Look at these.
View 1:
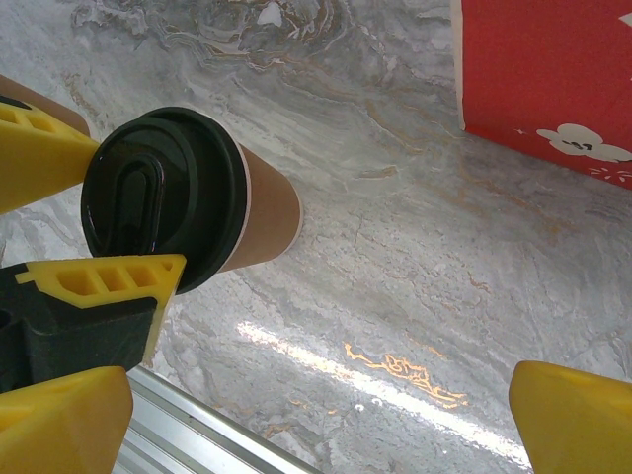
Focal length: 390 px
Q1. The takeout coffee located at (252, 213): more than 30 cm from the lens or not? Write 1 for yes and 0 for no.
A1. 0

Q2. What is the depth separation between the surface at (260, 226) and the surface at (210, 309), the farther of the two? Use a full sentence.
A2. The distance from the camera to the surface at (210, 309) minus the distance to the surface at (260, 226) comes out to 9.5 cm.

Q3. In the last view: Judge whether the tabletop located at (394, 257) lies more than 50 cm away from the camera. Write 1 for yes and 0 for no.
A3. 0

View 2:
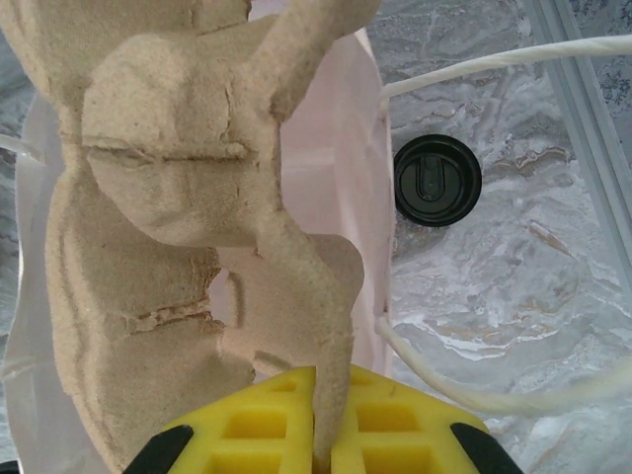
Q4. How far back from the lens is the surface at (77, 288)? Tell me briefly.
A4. The depth of the surface at (77, 288) is 10.7 cm.

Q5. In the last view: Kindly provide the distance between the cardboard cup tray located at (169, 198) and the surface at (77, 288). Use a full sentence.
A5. The cardboard cup tray located at (169, 198) and the surface at (77, 288) sit about 5.9 cm from each other.

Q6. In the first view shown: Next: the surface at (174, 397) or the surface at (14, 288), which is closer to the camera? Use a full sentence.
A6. Depth-wise, of the surface at (174, 397) and the surface at (14, 288), the nearer is the surface at (14, 288).

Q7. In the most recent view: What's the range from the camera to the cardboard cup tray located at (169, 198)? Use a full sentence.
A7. Relative to the camera, the cardboard cup tray located at (169, 198) sits at a depth of 6.9 cm.

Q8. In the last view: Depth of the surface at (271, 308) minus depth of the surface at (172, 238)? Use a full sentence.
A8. The extra depth of the surface at (271, 308) over the surface at (172, 238) is 4.3 cm.

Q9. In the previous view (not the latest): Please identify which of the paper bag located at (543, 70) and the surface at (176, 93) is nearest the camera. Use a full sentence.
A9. Checking the paper bag located at (543, 70) against the surface at (176, 93), the one with less depth is the paper bag located at (543, 70).

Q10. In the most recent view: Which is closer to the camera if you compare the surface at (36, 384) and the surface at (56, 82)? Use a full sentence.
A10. Of the surface at (36, 384) and the surface at (56, 82), the one in front from the camera's view is the surface at (56, 82).

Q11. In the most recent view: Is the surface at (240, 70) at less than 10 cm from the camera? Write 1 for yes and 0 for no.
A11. 1

